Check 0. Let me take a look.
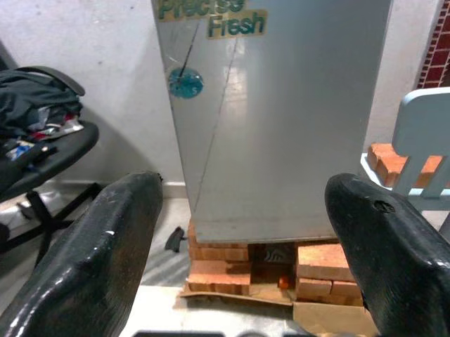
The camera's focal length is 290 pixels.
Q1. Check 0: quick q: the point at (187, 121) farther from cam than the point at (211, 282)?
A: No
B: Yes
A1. A

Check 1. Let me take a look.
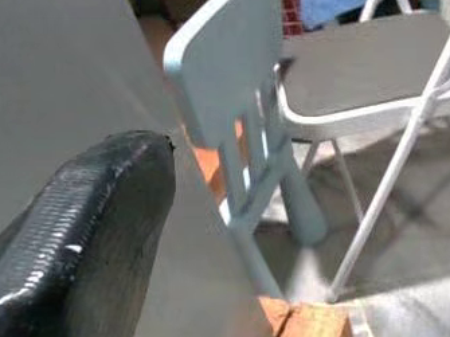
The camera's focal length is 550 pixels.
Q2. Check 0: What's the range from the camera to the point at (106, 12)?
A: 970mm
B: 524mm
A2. A

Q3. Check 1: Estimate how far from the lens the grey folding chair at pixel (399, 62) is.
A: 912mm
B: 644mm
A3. A

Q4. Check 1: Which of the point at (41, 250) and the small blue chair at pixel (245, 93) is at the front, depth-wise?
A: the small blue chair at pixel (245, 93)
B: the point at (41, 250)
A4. B

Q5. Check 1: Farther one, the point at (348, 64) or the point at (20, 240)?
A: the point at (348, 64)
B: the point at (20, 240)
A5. A

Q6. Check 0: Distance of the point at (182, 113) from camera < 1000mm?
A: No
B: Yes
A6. B

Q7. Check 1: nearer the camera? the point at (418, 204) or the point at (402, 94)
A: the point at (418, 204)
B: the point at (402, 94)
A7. B

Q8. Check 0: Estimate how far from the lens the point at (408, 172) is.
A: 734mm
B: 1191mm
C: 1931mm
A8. A

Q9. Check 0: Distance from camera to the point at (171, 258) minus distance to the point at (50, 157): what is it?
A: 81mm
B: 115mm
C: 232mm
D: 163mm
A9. D

